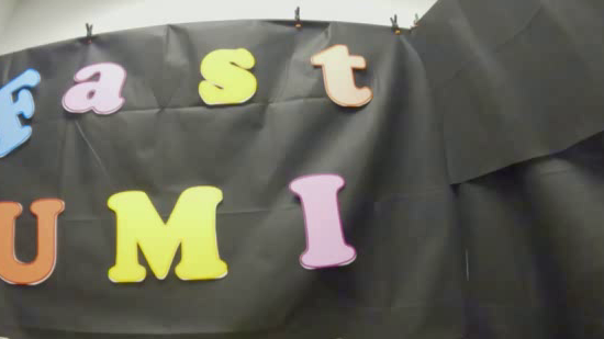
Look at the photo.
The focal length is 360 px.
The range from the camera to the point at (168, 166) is 1065 mm.
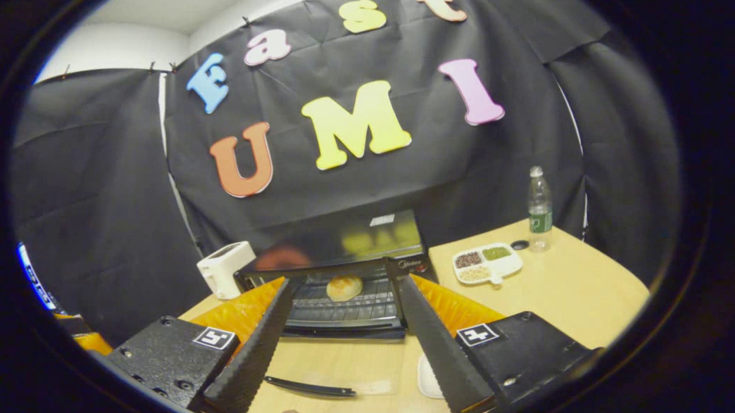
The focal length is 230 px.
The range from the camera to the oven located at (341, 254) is 363 mm.
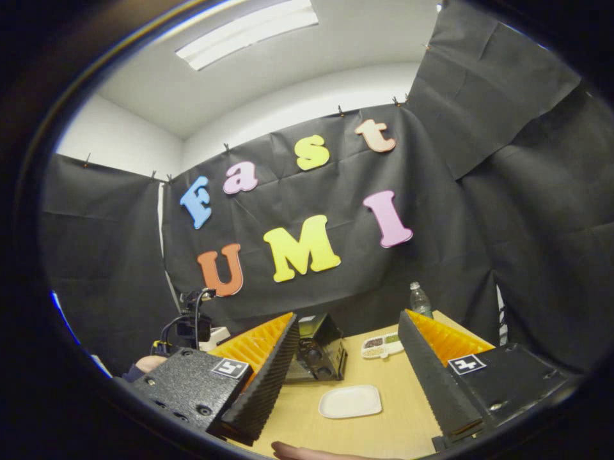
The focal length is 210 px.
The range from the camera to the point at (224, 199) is 1242 mm.
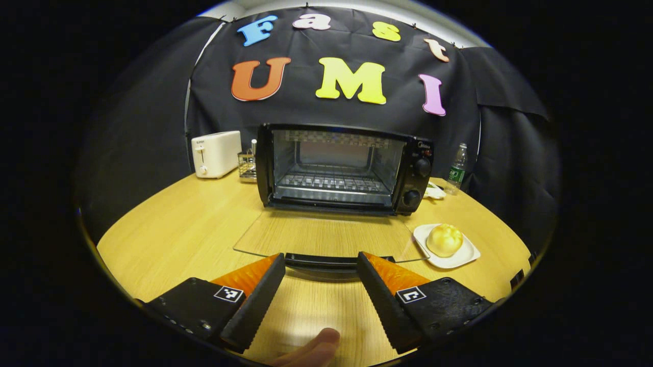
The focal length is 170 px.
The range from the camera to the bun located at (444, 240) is 203 mm.
